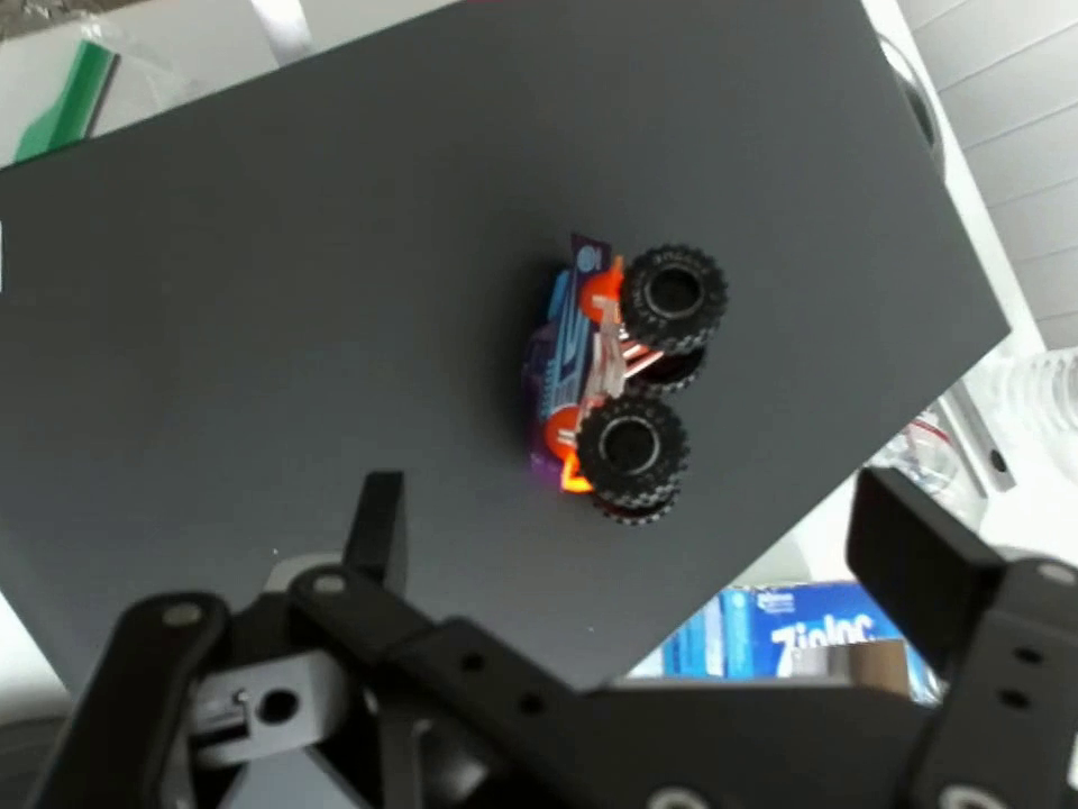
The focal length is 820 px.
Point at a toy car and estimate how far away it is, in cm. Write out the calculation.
Location: (633, 316)
Edge pixels: (584, 493), (645, 252)
Apparent size = sqrt((645 - 584)^2 + (493 - 252)^2) = 249 px
Physical size: about 6.2 cm
Distance = focal length * physical size / apparent size = 820 * 6.2 / 249 = 20.4 cm
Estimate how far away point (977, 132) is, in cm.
58.8
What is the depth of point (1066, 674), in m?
0.089
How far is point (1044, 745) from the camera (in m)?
0.077
